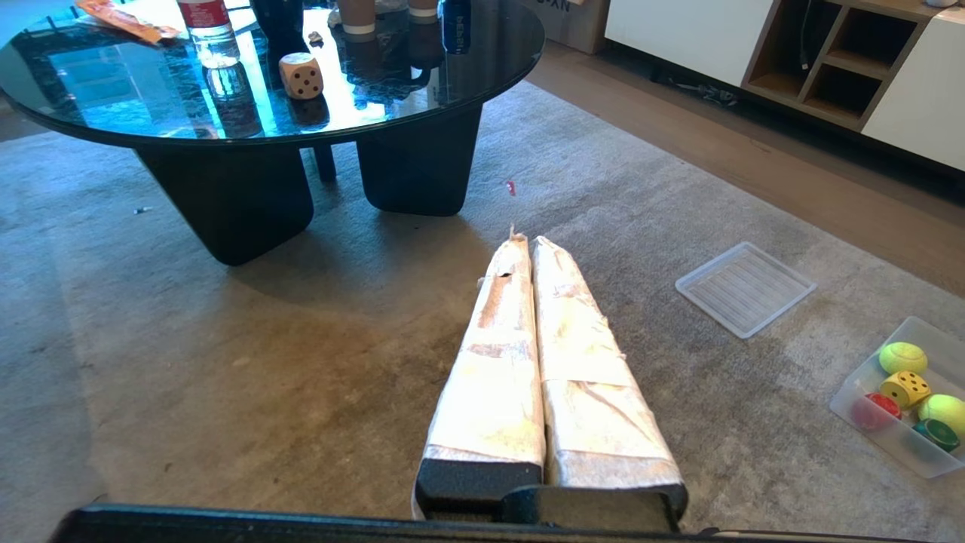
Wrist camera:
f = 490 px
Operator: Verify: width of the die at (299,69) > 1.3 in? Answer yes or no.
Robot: Yes
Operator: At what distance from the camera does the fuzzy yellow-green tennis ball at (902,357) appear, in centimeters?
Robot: 87.9 cm
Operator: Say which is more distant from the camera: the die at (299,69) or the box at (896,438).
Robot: The box
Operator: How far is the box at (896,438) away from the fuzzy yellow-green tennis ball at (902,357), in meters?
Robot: 0.174 m
